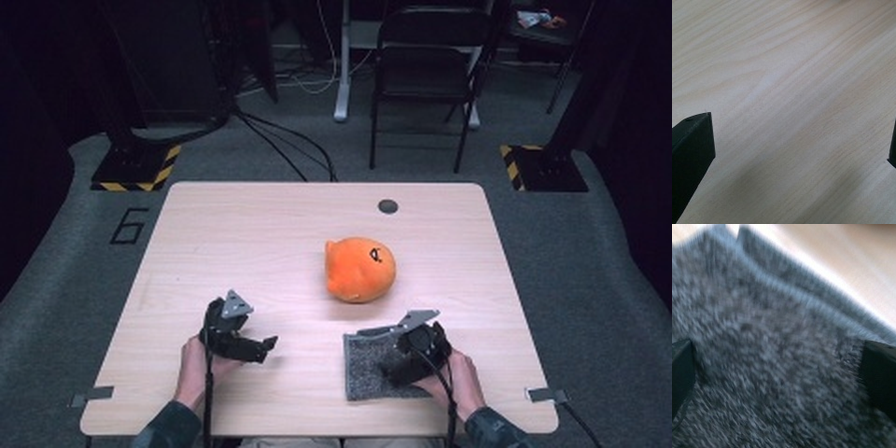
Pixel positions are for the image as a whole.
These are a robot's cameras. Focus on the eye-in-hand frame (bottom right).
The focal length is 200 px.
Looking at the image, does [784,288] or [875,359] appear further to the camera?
[784,288]

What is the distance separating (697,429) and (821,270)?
0.393 feet

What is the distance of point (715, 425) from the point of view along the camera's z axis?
82 millimetres

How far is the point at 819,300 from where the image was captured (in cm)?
10.3

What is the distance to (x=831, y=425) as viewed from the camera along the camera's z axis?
0.086 meters

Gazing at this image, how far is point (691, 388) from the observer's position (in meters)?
0.082

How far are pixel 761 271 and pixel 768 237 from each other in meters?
0.035

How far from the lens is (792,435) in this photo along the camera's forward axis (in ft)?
0.273

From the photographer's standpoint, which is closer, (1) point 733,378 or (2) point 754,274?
(1) point 733,378

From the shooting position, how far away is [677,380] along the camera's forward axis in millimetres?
70

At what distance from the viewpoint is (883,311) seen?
13.9 cm

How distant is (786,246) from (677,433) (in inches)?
5.08

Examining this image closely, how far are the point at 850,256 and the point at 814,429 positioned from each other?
118 mm

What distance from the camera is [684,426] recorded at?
8.1cm

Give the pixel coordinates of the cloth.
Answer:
(757, 350)

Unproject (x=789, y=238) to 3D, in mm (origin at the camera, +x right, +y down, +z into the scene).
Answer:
(3, -69, 144)

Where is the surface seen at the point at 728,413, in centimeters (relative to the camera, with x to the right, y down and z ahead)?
(-2.3, 3.3, 8.3)

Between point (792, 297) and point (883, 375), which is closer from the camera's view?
point (883, 375)
